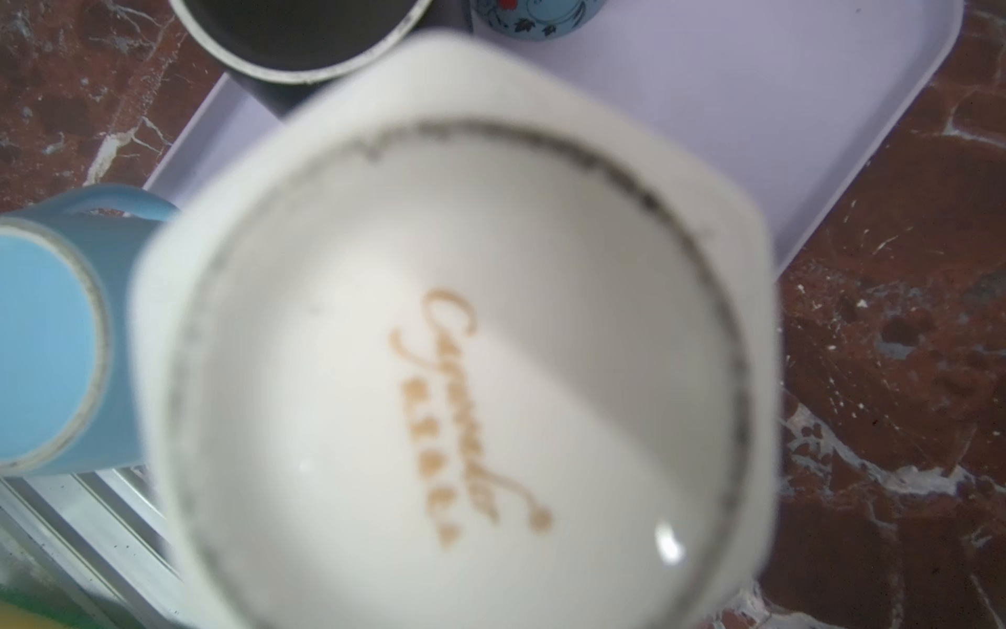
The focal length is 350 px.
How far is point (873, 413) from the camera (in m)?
0.17
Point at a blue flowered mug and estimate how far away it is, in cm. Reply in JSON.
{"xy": [536, 20], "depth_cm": 17.0}
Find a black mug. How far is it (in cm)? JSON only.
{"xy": [288, 46], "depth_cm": 9.1}
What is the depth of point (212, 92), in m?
0.18
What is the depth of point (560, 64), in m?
0.18
